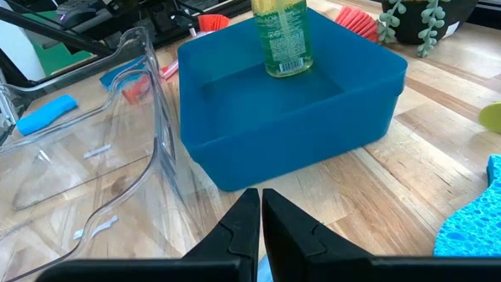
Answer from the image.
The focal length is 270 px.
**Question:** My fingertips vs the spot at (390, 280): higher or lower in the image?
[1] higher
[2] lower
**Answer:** [1]

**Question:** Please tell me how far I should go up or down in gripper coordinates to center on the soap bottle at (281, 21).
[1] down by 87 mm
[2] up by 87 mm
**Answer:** [2]

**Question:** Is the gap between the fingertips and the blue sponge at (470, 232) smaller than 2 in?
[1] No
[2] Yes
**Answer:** [1]

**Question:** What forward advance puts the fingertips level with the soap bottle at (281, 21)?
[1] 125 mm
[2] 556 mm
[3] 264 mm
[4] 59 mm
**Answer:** [3]

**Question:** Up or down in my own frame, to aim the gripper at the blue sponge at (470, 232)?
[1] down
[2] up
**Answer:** [1]

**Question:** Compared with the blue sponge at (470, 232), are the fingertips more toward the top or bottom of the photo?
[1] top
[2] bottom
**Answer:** [1]

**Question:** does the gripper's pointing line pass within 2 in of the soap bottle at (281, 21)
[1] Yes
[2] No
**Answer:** [2]

